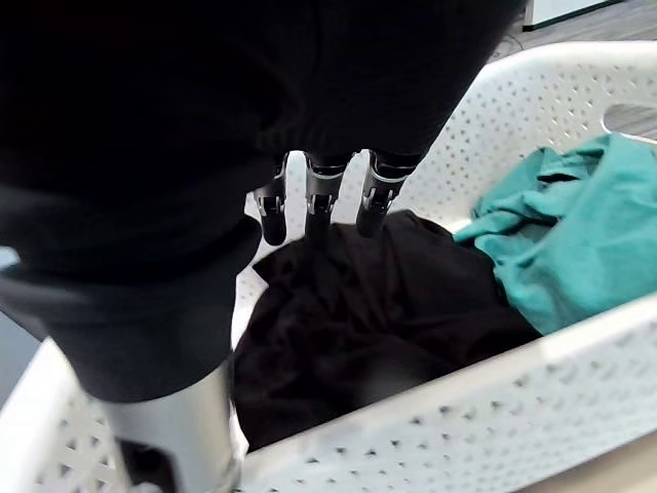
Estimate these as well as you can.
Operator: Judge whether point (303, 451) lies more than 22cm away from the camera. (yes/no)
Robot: No.
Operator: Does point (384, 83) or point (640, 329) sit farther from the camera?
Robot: Point (640, 329).
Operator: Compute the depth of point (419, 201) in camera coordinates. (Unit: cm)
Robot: ~27.7cm.
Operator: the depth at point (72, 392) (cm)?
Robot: ~13.2cm.
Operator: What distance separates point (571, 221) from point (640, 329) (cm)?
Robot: ~10.4cm.
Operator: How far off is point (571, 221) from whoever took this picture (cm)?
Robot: ~19.0cm.
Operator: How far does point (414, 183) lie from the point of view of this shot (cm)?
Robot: ~26.8cm.
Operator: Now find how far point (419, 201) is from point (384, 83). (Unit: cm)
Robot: ~23.0cm.
